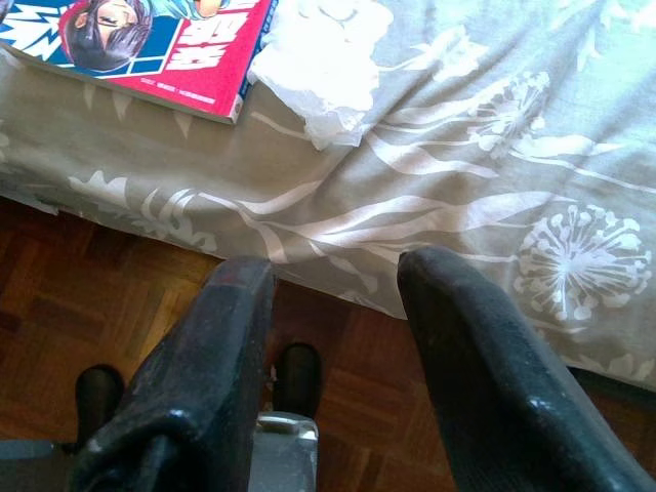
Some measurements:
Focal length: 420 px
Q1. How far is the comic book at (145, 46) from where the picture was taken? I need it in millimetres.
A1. 259 millimetres

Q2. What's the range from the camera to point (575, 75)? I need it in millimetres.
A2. 268 millimetres

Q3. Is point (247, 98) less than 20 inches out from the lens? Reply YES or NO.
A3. YES

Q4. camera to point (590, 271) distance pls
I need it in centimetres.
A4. 29.0 centimetres

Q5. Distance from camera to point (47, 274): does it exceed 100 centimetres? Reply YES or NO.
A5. NO

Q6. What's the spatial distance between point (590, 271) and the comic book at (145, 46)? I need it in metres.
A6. 0.337 metres

